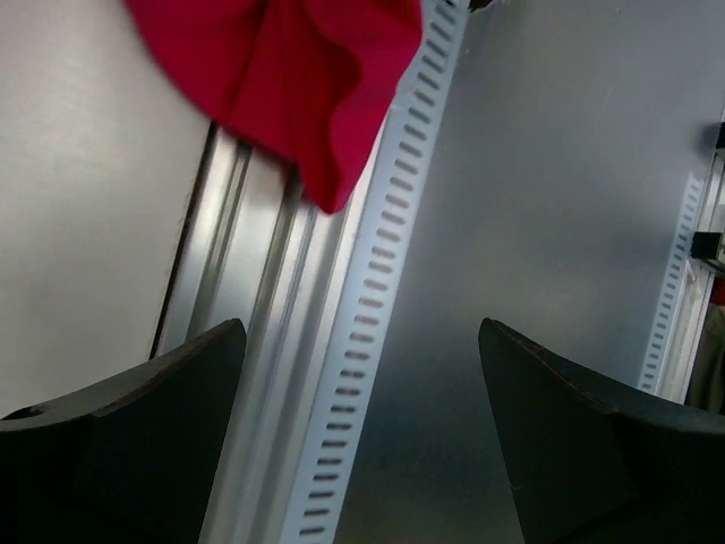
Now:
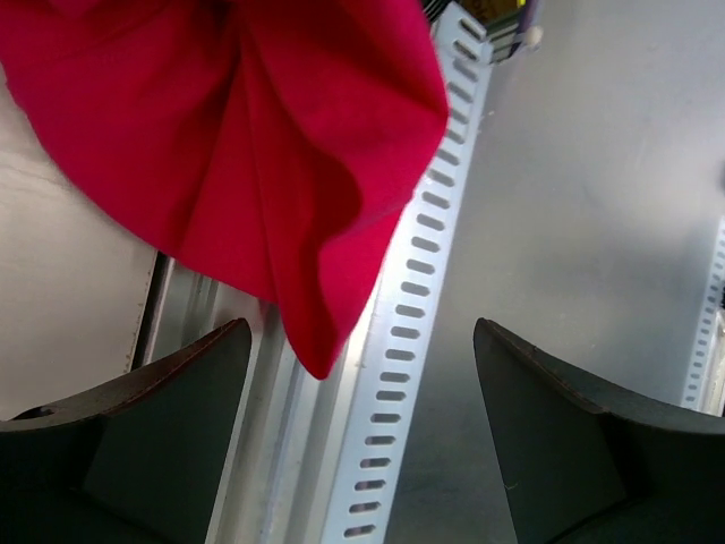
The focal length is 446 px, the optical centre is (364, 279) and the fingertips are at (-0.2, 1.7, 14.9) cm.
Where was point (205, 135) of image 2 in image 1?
[249, 35]
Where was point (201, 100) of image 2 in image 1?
[249, 10]
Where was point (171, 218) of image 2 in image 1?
[222, 96]
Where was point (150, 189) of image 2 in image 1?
[210, 72]
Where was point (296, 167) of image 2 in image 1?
[313, 62]
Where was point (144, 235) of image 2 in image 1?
[203, 104]
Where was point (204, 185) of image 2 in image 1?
[247, 72]
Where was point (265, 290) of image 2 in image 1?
[288, 148]
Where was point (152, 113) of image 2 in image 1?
[216, 16]
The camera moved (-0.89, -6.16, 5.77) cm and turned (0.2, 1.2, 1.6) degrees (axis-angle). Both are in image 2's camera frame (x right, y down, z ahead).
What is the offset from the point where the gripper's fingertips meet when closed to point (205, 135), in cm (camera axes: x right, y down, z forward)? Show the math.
Match in image 1: (249, 35)
Lens distortion: small
With the camera's turn undone = (249, 35) rotated by (-0.2, -1.2, -1.6) degrees = (232, 39)
Shift in y = 39 − 135 = -96 px
Pixels from centre = 39 − 279 = -240 px
Depth = (focal length × move down − pixels from centre × move ahead) / shift = (446 × (-6.16) − (-240) × 5.77) / (-96) = (-2747.36 − (-1384.8)) / (-96) = -1362.56 / (-96) = 14.2 cm
Right of the camera = (x − centre x) × depth / focal length = (205 − 364) × 14.2 / 446 = -5.1 cm
Down from the camera = (y − centre y) × depth / focal length = (135 − 279) × 14.2 / 446 = -4.6 cm
From the fingertips = (right, down, depth) − fingertips = (-5.1, -4.6, 14.2) − (-0.2, 1.7, 14.9) = (-4.9, -6.3, -0.7) cm
If I closed now, would that point be between the fingertips? no
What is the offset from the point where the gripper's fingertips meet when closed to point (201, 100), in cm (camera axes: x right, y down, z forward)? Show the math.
Match in image 1: (249, 10)
Lens distortion: small
With the camera's turn undone = (249, 10) rotated by (-0.2, -1.2, -1.6) degrees = (232, 14)
Shift in y = 14 − 100 = -86 px
Pixels from centre = 14 − 279 = -265 px
Depth = (focal length × move down − pixels from centre × move ahead) / shift = (446 × (-6.16) − (-265) × 5.77) / (-86) = (-2747.36 − (-1529.05)) / (-86) = -1218.31 / (-86) = 14.2 cm
Right of the camera = (x − centre x) × depth / focal length = (201 − 364) × 14.2 / 446 = -5.2 cm
Down from the camera = (y − centre y) × depth / focal length = (100 − 279) × 14.2 / 446 = -5.7 cm
From the fingertips = (right, down, depth) − fingertips = (-5.2, -5.7, 14.2) − (-0.2, 1.7, 14.9) = (-5.0, -7.4, -0.7) cm
If I closed now, would that point be between the fingertips? no
